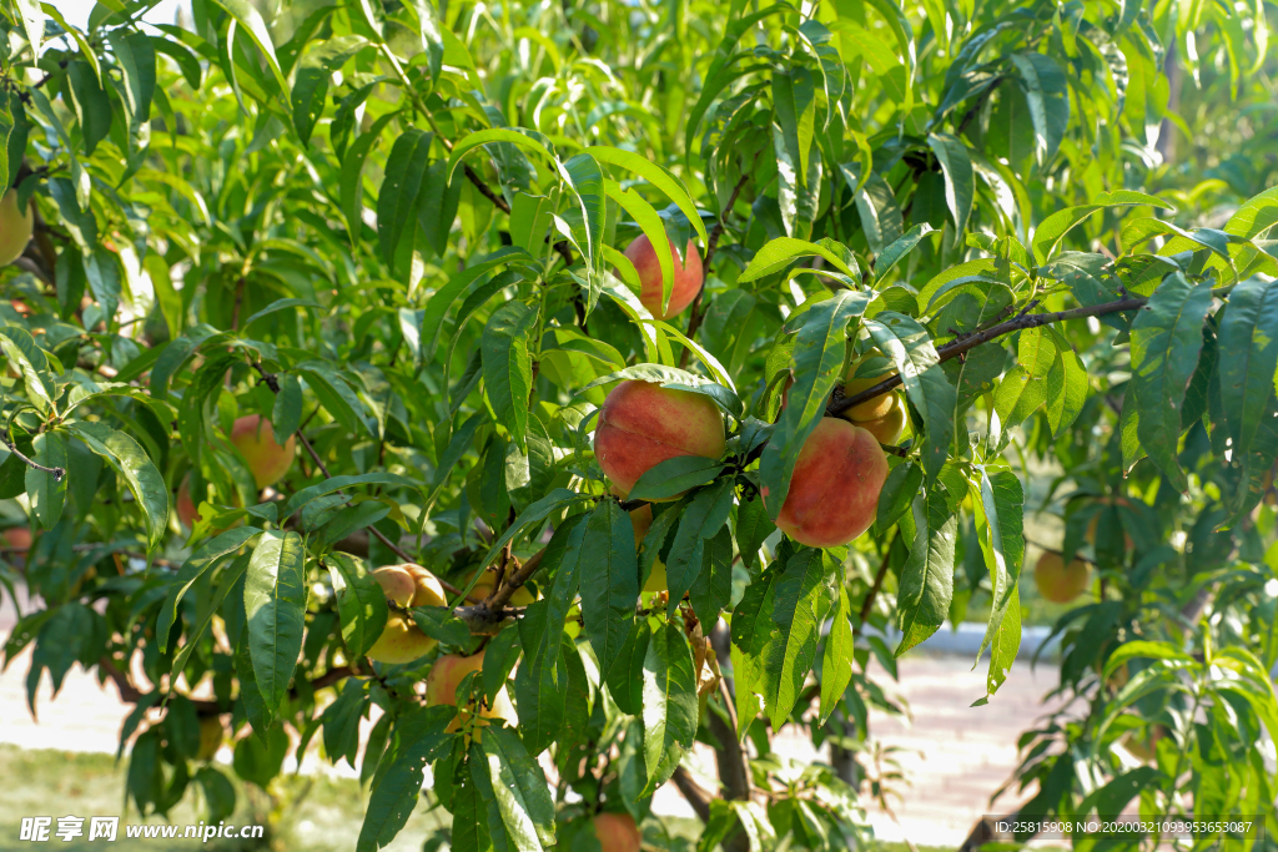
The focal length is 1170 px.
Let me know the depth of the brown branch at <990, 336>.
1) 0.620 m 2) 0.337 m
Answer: 1)
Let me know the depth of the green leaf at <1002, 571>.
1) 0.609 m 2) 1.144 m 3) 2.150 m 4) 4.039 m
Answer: 1)
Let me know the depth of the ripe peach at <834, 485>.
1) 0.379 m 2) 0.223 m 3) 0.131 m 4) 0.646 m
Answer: 4)
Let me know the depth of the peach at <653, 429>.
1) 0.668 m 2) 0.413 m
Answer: 1)
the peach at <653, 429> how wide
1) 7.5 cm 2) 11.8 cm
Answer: 1)
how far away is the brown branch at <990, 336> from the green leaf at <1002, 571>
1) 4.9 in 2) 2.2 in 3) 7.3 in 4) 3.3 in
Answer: 1)
